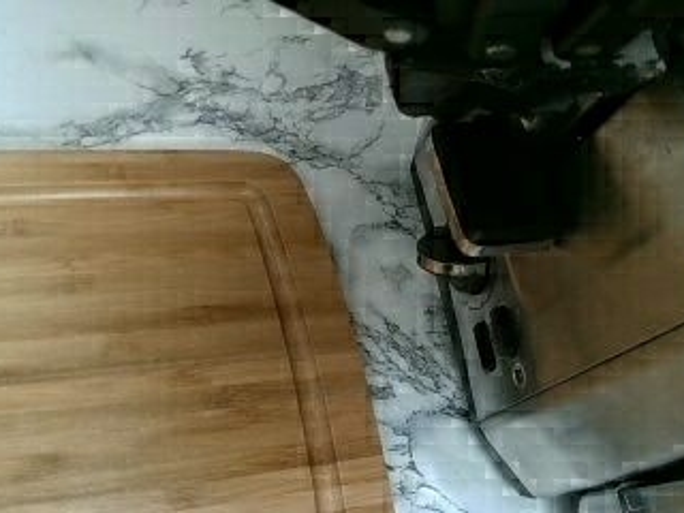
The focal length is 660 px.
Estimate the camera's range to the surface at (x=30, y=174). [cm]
24.1 centimeters
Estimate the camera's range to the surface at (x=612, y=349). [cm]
15.9 centimeters
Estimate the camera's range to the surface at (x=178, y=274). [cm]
23.8 centimeters
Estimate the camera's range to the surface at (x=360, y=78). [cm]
31.6 centimeters
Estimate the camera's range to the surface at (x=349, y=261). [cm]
27.4 centimeters
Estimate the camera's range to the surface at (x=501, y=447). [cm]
21.9 centimeters
